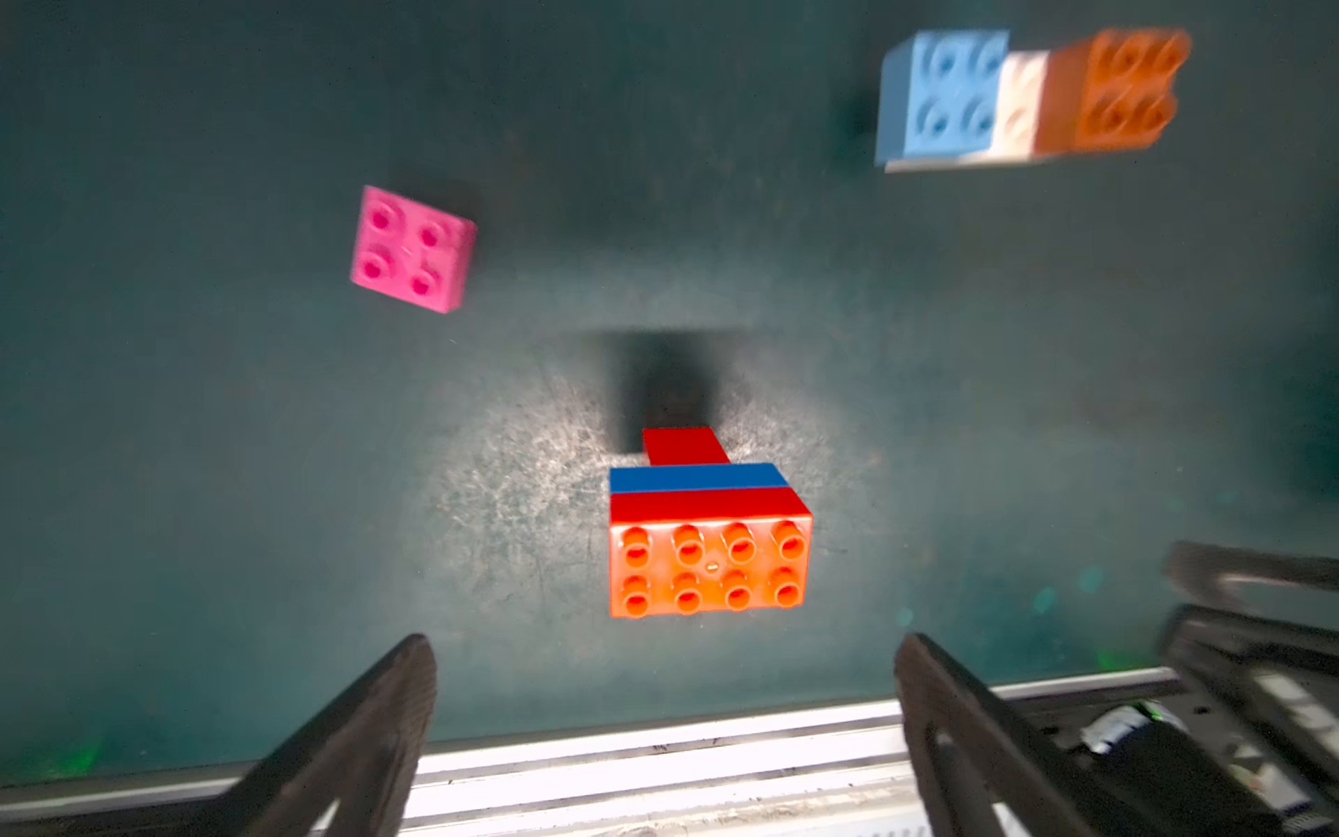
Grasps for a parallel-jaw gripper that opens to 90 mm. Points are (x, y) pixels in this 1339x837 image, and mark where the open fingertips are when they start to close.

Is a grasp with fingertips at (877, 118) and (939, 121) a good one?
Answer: No

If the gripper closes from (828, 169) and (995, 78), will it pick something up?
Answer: Yes

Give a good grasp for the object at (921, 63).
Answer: [[840, 63], [958, 184]]

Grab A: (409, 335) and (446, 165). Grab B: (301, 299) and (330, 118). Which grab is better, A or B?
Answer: A

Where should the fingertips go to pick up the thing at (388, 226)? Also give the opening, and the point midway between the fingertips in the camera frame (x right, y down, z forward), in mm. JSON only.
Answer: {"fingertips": [[343, 227], [494, 277]], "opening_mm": 55, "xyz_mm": [-92, -55, 178]}

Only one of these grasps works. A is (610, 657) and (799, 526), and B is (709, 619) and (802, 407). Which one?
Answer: B

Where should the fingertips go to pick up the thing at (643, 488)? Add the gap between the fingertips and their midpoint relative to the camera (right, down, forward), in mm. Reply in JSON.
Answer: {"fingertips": [[589, 575], [798, 450]], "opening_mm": 89, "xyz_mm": [10, 36, 175]}

